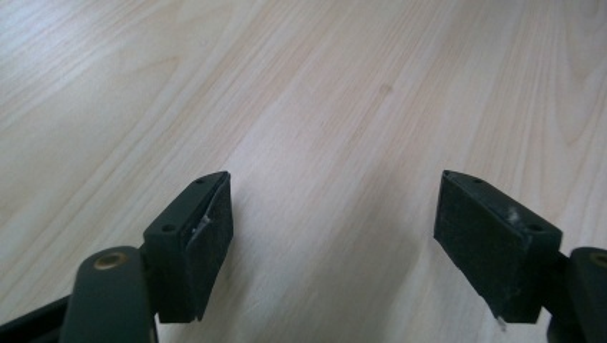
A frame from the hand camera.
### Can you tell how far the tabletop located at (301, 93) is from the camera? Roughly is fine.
14 cm

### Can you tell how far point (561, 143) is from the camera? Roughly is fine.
14 cm

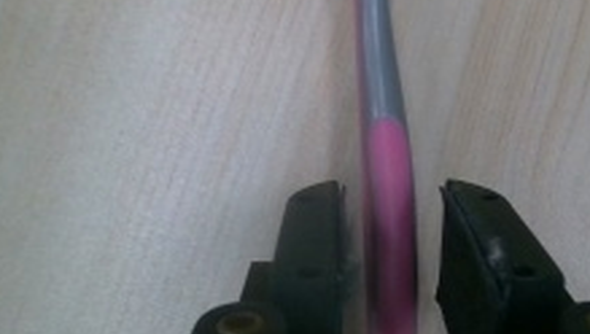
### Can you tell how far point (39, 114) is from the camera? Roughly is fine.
12 cm

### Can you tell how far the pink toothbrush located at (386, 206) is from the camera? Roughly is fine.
9 cm

